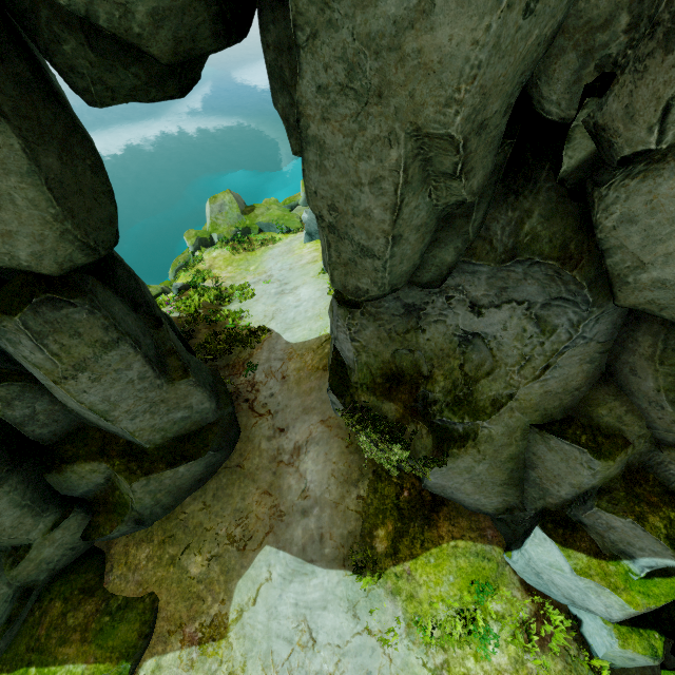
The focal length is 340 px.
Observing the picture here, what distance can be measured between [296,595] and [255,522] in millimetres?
2139

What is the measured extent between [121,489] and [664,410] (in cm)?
1216

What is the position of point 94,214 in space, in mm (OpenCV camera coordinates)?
(-4102, -2073, 5695)

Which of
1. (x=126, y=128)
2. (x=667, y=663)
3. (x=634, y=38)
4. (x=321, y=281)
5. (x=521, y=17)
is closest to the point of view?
(x=521, y=17)

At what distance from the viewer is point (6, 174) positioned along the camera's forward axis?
4.48 meters

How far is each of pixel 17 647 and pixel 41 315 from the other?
873 cm

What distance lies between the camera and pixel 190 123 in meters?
73.1

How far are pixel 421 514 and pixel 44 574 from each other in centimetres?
1023

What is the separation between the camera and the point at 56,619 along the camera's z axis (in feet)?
28.2

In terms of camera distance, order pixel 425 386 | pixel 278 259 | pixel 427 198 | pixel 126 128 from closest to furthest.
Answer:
pixel 427 198
pixel 425 386
pixel 278 259
pixel 126 128

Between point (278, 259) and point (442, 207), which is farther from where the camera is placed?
point (278, 259)

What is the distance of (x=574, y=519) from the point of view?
6.37 meters

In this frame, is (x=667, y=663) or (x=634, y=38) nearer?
(x=634, y=38)

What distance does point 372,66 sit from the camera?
8.88ft

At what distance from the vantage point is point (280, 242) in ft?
74.6

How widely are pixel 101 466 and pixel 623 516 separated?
1173cm

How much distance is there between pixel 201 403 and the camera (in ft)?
32.7

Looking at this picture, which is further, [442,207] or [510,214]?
[510,214]

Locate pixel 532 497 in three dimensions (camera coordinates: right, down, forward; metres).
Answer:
(3.90, 3.20, 6.77)

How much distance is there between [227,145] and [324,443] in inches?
2870

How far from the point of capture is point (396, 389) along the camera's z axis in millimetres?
6965

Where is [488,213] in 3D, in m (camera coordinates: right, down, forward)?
(2.10, -1.72, 4.68)

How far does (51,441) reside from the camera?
355 inches
